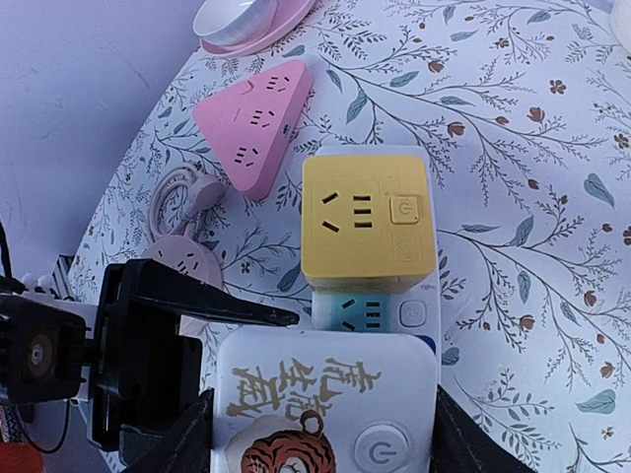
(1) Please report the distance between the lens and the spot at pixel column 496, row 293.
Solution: ~21.7 centimeters
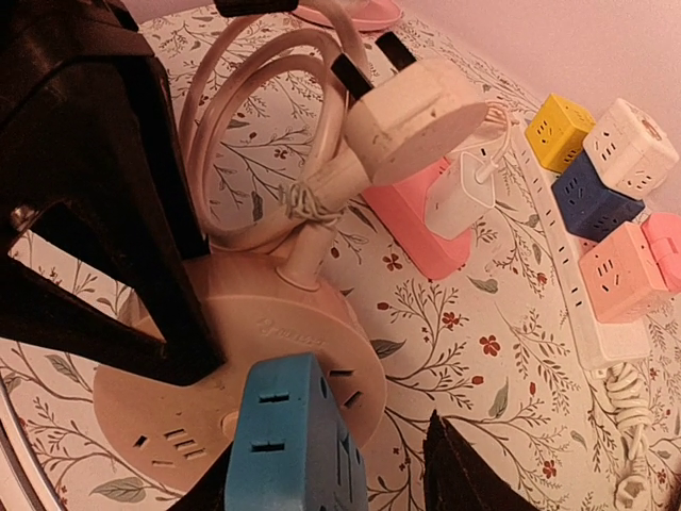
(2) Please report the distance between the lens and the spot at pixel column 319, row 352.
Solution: ~10.1 centimeters
